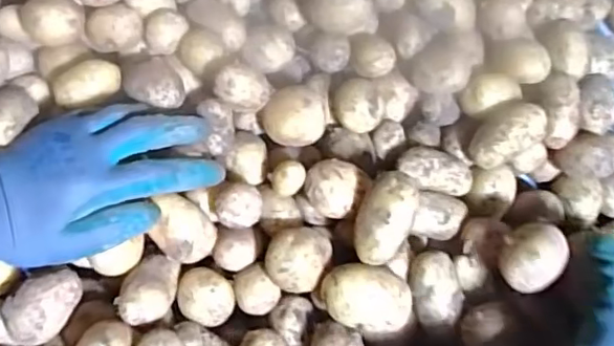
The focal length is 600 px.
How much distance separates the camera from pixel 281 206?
455mm

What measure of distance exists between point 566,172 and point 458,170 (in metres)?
0.097

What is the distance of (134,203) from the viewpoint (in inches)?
16.17

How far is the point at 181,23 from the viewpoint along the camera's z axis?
47.1 centimetres

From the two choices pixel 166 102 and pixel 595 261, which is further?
pixel 166 102

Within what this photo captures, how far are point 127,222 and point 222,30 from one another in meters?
0.174

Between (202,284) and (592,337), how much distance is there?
0.849 feet

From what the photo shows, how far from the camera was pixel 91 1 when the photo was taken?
445 mm

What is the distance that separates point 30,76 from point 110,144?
0.129 metres

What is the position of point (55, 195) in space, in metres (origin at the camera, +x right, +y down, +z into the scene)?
(-0.166, 0.015, 0.394)

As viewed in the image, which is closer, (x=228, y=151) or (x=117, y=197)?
(x=117, y=197)

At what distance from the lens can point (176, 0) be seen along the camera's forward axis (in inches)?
19.91

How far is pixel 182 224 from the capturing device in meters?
0.429

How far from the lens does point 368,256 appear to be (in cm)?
41.9

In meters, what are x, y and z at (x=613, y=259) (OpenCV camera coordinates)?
(0.202, 0.057, 0.393)

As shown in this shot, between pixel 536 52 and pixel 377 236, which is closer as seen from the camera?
pixel 377 236

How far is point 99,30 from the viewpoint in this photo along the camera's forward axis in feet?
1.504

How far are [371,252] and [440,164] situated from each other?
96mm

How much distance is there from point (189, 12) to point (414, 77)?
0.195 meters

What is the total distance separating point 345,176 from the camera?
441mm

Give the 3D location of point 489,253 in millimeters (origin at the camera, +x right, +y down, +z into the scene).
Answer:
(133, 58, 435)
